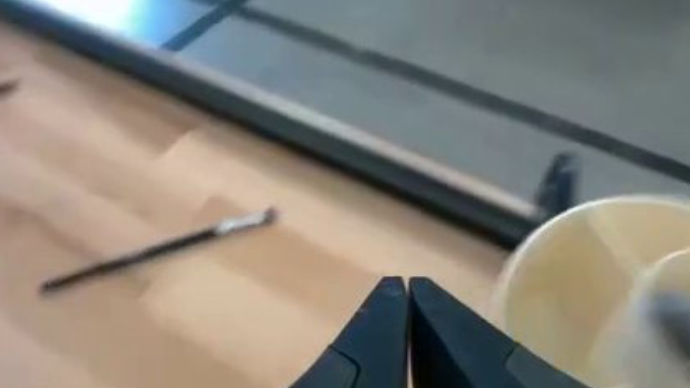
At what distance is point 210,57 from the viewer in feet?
6.083

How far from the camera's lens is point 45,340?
11.57 inches

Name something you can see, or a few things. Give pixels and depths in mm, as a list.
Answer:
- cream cup (684, 317): 176 mm

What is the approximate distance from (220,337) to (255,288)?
0.034 meters

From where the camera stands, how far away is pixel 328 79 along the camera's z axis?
5.820 feet

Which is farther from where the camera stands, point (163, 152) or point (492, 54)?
point (492, 54)

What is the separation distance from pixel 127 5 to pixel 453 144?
4.450 ft

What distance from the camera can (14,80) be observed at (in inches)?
17.24

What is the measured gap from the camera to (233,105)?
398 mm

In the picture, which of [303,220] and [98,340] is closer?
[98,340]

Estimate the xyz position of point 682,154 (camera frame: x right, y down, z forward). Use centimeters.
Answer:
(98.0, -11.6, 153.1)

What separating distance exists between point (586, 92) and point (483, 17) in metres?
0.497

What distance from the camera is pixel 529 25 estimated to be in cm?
194.6

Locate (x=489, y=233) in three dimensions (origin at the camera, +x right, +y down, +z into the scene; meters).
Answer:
(0.087, 0.024, 0.323)

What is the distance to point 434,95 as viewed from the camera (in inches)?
67.35

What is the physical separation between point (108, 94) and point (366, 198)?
0.733ft

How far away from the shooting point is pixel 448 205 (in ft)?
1.090

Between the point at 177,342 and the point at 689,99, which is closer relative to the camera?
the point at 177,342
